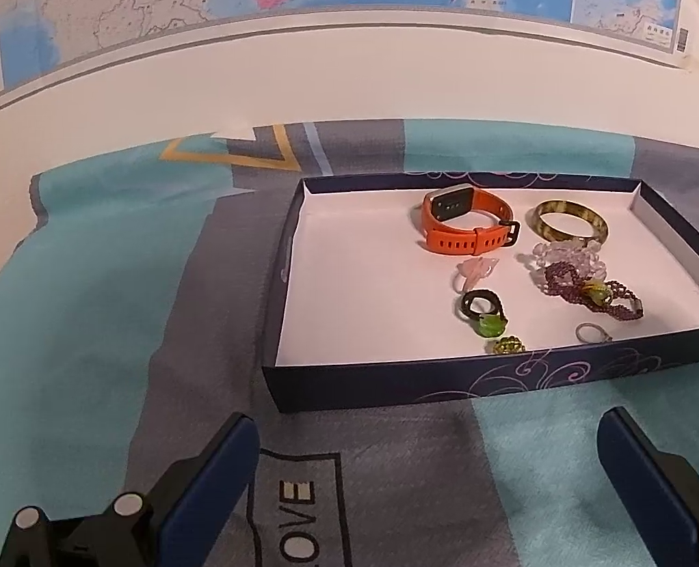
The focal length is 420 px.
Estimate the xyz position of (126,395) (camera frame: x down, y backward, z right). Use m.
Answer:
(0.058, -0.200, -0.124)

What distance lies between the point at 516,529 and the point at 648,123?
452mm

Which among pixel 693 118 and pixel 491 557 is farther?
pixel 693 118

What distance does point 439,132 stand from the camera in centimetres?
37.5

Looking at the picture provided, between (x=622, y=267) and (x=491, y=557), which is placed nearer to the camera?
(x=491, y=557)

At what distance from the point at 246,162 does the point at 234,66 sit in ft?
0.317

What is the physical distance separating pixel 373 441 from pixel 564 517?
0.290 feet

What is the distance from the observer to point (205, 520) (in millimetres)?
78

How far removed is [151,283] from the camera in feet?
0.902

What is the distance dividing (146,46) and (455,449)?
0.431m

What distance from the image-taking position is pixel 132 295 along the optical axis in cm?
26.6

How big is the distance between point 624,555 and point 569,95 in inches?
16.02

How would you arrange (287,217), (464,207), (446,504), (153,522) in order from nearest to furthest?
(153,522), (446,504), (287,217), (464,207)

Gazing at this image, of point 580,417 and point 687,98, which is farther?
point 687,98

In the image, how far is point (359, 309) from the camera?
0.239 m

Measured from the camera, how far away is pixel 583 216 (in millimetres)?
306

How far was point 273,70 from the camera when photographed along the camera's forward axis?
0.358 m

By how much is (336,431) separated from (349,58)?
1.056 feet

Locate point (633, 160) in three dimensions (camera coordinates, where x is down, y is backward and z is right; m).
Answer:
(-0.141, -0.370, 0.304)

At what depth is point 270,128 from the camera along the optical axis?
37.9 cm

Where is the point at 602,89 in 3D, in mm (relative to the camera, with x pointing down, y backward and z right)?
(-209, -348, 254)

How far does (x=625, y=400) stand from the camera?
0.172 metres

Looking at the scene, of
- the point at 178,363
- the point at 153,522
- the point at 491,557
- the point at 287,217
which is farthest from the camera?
the point at 287,217
